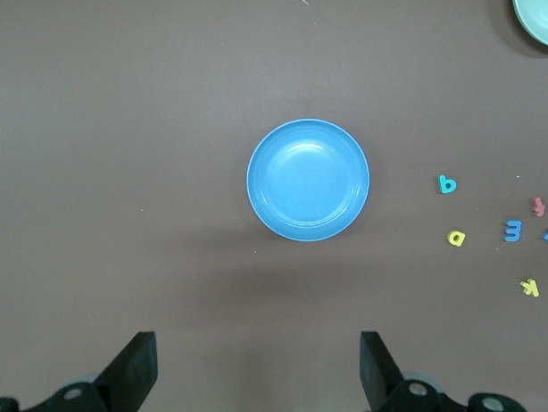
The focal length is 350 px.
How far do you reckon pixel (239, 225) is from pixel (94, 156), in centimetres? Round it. 27 centimetres
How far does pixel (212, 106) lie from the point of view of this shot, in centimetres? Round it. 56 centimetres
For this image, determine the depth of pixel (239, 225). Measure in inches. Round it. 23 inches
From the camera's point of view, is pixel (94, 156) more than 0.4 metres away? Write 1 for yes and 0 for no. 1
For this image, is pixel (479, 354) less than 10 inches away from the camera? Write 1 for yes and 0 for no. 0
